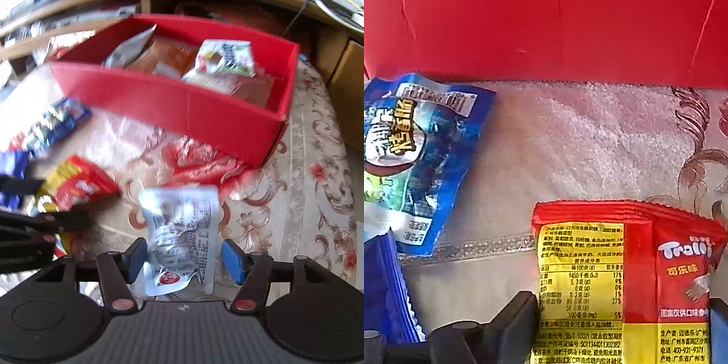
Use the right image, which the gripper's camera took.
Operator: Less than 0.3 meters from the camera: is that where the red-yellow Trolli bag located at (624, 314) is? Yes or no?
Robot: yes
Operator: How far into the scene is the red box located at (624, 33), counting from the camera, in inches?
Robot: 7.6 inches.
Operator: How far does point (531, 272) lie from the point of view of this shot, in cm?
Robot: 17.4 centimeters.
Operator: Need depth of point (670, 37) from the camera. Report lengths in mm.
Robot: That's 192 millimeters.
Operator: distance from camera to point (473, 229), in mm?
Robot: Looks like 184 millimeters.
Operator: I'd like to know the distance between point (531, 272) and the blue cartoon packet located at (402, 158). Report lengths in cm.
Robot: About 7.2 centimeters apart.
